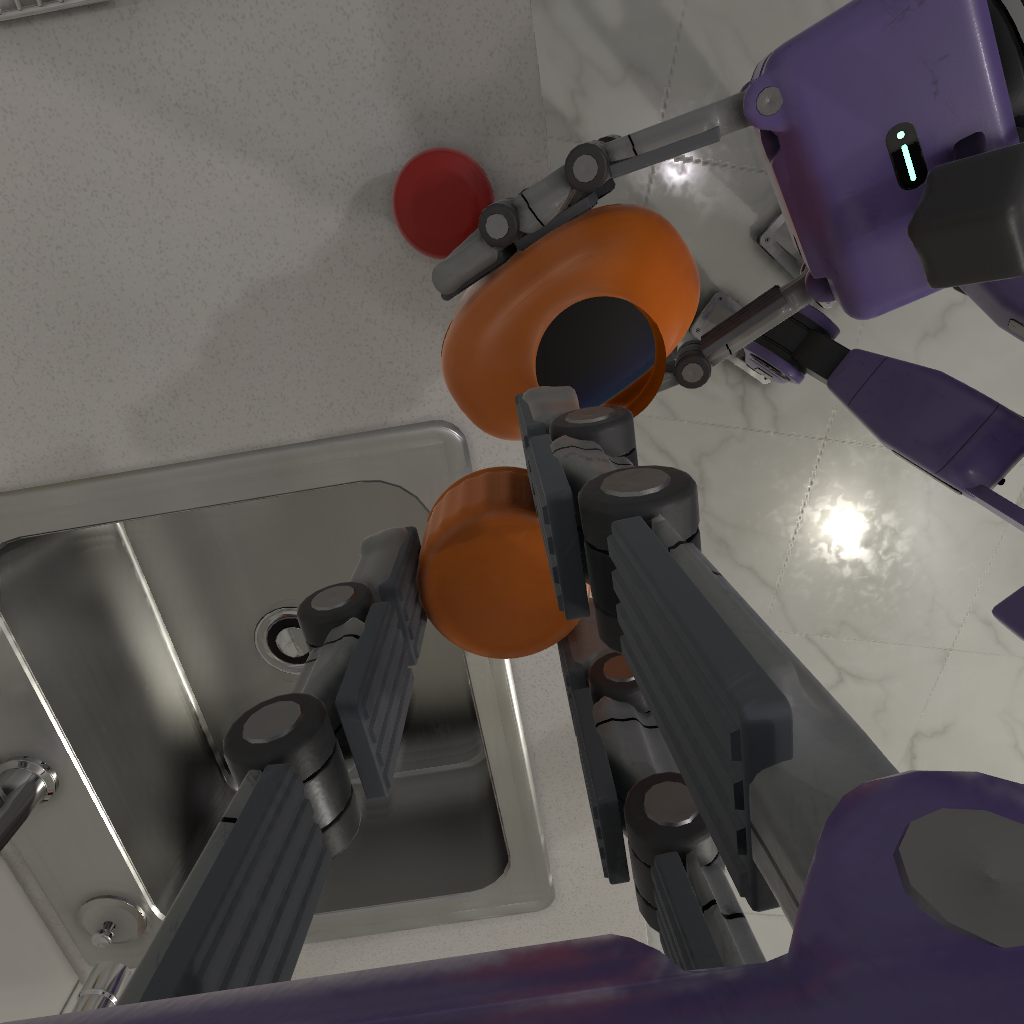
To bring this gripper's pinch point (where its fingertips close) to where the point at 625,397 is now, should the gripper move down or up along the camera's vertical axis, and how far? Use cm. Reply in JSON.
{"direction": "up", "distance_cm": 5.4}

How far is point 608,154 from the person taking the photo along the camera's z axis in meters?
0.23

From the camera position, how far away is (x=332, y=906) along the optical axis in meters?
0.71

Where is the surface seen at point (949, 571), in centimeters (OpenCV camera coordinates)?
(105.1, 14.3, 161.5)

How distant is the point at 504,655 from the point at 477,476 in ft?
0.14

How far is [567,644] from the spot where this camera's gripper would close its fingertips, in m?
0.02

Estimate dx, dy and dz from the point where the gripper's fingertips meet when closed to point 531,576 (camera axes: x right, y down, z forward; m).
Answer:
(0.011, -0.003, -0.001)

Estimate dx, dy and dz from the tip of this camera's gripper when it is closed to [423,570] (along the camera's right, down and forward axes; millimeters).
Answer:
(-12, -5, -2)

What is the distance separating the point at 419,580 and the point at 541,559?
0.03 meters

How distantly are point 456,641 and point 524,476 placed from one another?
41mm

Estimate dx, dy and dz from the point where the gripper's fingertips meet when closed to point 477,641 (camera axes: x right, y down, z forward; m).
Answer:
(-0.001, 0.012, 0.005)

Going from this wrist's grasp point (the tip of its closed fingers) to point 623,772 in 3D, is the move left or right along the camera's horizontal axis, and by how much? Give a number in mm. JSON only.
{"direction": "right", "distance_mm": 26}

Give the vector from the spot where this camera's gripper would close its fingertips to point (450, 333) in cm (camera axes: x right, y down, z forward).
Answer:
(-1.5, -8.1, 9.4)

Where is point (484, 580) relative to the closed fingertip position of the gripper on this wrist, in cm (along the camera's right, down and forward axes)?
(0.1, -0.3, -0.1)

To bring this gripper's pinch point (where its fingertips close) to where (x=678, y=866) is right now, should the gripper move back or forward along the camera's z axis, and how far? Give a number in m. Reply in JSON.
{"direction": "back", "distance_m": 0.050}

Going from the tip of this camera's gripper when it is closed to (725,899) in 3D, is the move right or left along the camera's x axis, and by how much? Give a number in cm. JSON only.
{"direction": "right", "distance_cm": 3.7}

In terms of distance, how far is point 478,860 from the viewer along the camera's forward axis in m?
0.73

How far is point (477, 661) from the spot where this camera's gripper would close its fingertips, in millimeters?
458

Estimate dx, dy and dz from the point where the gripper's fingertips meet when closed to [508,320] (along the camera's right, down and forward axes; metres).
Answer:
(0.006, -0.074, 0.055)

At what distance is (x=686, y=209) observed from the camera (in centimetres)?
129.4
